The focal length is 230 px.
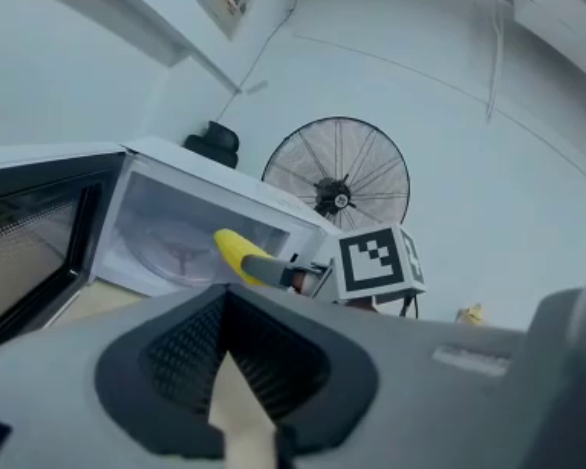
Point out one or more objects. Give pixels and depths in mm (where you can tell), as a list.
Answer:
- microwave (187,223)
- corn (245,250): 320 mm

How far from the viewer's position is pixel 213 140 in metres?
1.43

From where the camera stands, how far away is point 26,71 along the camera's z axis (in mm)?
324

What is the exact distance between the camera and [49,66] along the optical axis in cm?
39.5

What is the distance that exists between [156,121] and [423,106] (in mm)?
1776

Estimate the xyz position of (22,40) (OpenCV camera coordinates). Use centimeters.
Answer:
(-89.2, -62.3, 23.9)

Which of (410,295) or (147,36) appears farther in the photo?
(147,36)

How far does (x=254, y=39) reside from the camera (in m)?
1.31

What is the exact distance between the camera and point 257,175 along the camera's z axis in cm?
170.0

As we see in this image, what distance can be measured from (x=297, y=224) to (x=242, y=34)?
5.094 ft

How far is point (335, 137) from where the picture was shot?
1.08 meters

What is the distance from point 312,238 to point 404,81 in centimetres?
164.2

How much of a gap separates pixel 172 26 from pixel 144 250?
3.486ft

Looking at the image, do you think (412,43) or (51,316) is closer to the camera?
(51,316)

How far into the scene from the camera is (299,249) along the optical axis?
0.43 m

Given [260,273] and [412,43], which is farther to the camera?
[412,43]

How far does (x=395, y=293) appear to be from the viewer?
22.3 cm

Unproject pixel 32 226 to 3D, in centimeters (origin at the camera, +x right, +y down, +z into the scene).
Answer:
(-22.6, 0.9, 12.6)
